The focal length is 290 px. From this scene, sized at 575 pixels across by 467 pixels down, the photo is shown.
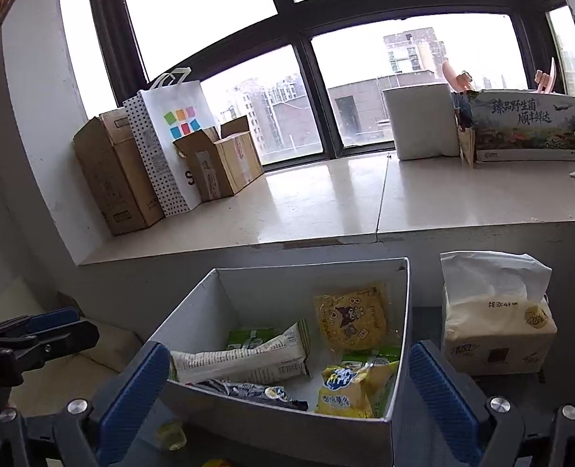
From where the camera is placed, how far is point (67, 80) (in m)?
0.727

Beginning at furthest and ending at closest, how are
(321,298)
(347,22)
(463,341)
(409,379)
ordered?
(347,22) > (321,298) > (409,379) > (463,341)

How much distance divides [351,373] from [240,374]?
14.0 centimetres

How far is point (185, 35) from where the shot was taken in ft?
2.902

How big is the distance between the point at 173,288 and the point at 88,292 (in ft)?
1.658

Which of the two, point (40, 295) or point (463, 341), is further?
point (40, 295)

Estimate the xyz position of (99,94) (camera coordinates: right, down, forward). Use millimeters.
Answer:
(-756, -590, 902)

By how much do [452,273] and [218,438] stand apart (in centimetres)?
33.6

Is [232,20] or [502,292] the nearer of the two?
[502,292]

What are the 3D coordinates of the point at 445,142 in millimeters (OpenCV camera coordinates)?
(372, -225, 594)

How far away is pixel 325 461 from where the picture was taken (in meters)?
0.223

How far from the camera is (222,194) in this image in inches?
32.67

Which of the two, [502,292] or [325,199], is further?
[325,199]

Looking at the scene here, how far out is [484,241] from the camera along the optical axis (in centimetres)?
31.5

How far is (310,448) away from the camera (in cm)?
21.2

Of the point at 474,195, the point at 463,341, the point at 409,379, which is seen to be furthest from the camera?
the point at 474,195

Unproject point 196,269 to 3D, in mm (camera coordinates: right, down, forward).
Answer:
(-174, 67, 534)

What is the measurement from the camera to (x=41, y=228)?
2.531ft

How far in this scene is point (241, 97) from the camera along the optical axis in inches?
37.11

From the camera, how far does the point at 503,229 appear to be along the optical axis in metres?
0.299

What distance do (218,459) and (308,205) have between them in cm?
44.8

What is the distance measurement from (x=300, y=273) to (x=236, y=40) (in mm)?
855

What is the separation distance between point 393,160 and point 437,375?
2.285 ft
